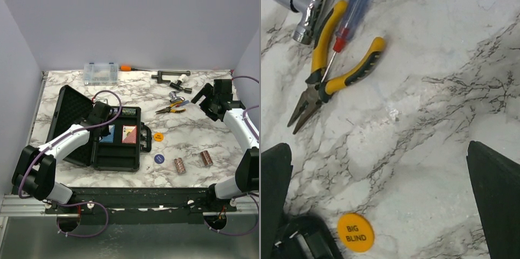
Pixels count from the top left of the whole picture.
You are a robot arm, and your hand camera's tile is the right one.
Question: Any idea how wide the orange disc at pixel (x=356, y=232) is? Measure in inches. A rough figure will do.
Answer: Maybe 2 in.

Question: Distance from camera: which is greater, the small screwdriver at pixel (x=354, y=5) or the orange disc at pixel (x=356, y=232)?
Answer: the orange disc

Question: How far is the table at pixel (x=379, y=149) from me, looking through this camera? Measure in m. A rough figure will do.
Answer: Roughly 0.32 m.

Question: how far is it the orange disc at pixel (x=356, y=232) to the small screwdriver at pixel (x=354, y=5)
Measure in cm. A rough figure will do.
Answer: Best guess: 25 cm.

